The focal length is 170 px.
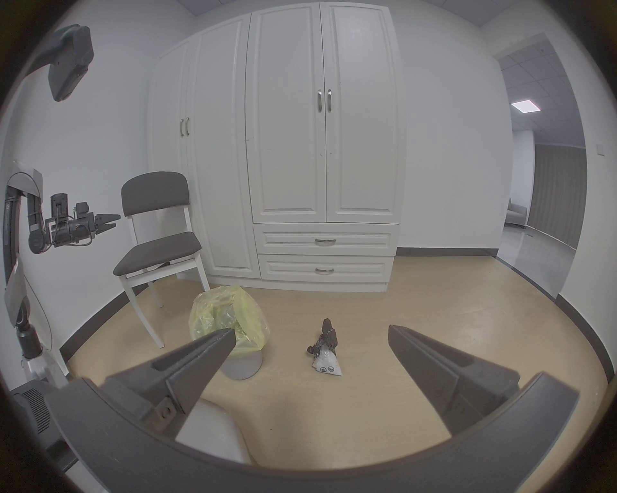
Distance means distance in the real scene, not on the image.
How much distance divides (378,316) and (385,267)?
28.4 cm

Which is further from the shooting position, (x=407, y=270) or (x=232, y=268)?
(x=407, y=270)

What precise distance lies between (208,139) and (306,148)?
1.801 ft

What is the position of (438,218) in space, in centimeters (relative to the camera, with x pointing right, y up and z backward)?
(118.4, 26.1, -126.9)

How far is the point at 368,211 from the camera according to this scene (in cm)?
80.6

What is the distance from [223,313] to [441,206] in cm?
175.0

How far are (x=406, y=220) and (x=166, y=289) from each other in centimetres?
204.7

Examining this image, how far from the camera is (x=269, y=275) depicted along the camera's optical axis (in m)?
1.011

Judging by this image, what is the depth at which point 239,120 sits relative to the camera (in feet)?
2.220

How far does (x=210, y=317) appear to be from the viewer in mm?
492

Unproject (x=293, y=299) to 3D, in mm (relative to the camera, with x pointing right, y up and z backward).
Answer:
(-87, -314, -964)

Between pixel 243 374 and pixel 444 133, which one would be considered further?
pixel 444 133

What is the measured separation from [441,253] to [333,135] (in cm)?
151.5

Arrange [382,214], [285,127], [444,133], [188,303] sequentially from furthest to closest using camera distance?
[444,133] > [188,303] > [382,214] > [285,127]

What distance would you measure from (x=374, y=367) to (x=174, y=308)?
1.146m

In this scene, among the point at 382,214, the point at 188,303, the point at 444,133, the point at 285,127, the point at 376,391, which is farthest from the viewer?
the point at 444,133

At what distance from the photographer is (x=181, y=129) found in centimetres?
69.5

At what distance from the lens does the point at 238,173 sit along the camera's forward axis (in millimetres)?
788

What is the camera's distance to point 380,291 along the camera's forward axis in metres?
0.987

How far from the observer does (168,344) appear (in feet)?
1.944

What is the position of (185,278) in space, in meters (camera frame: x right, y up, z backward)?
(-0.981, -0.247, -1.133)

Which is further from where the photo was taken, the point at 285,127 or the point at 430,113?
the point at 430,113

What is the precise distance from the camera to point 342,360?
23.14 inches
